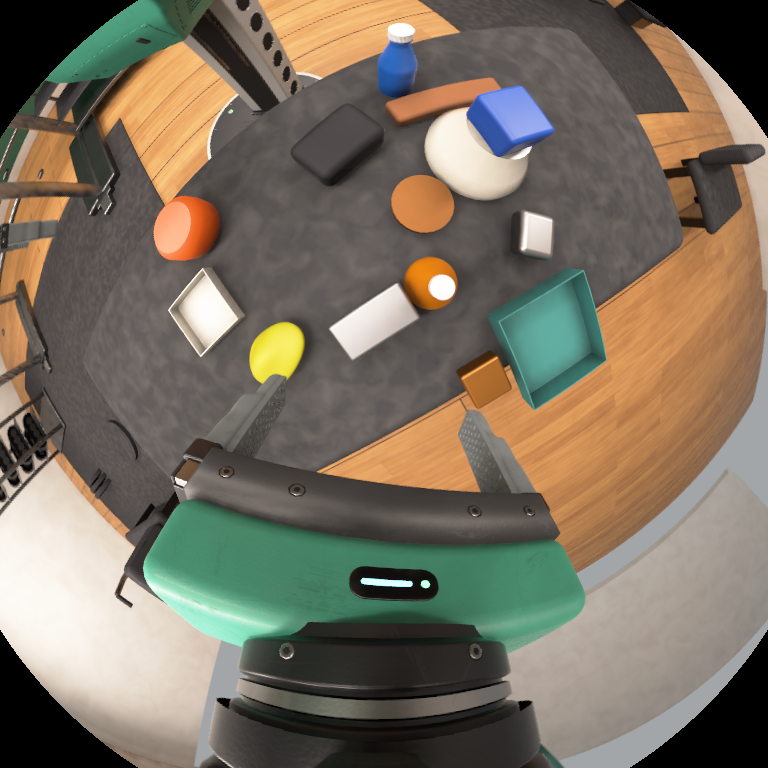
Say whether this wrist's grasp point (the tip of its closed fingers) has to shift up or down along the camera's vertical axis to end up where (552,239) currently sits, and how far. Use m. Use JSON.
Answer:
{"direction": "up", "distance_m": 0.252}

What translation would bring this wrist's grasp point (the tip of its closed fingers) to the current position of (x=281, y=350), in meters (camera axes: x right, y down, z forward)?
(-0.162, -0.068, 0.258)

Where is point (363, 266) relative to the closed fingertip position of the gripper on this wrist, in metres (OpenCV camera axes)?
(-0.029, -0.206, 0.255)

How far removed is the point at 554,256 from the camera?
1.329 ft

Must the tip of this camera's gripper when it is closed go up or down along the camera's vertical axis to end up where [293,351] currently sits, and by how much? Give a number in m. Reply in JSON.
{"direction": "up", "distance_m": 0.067}

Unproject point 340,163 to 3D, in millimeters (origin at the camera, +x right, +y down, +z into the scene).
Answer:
(-62, -316, 301)

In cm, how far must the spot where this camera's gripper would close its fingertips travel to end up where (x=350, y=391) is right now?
35.3

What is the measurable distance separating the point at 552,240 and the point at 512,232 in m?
0.07

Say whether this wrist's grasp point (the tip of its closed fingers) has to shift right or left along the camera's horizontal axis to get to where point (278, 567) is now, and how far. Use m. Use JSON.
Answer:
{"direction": "left", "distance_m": 0.017}

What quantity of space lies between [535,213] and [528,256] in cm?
7.6

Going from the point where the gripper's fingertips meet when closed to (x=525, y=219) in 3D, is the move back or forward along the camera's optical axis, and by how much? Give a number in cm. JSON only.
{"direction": "forward", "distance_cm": 17.6}

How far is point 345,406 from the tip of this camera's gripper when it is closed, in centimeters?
36.9

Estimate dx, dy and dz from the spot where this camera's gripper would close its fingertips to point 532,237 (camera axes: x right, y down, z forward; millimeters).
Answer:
(241, -247, 186)

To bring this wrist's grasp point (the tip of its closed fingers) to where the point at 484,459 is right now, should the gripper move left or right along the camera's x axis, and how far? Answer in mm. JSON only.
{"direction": "right", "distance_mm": 55}

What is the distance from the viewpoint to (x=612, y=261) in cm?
39.8

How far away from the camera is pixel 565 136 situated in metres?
0.29

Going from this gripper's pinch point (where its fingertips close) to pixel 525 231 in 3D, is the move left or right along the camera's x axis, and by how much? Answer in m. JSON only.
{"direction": "right", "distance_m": 0.228}

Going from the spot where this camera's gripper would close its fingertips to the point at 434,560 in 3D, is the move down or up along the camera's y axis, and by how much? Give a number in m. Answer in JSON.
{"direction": "down", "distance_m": 0.027}

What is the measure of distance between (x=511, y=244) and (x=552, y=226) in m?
0.08

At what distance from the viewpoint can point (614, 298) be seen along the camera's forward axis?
3.865 feet
